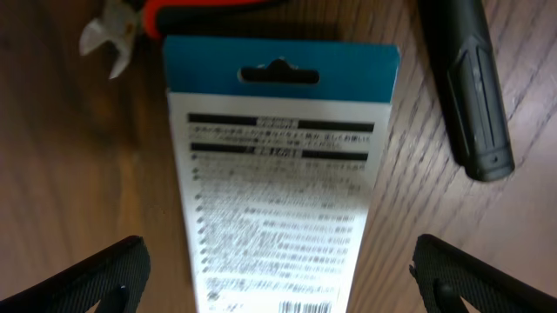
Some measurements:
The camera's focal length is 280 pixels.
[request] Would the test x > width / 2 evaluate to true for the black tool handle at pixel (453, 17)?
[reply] yes
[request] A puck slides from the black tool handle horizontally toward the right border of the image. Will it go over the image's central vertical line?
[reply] no
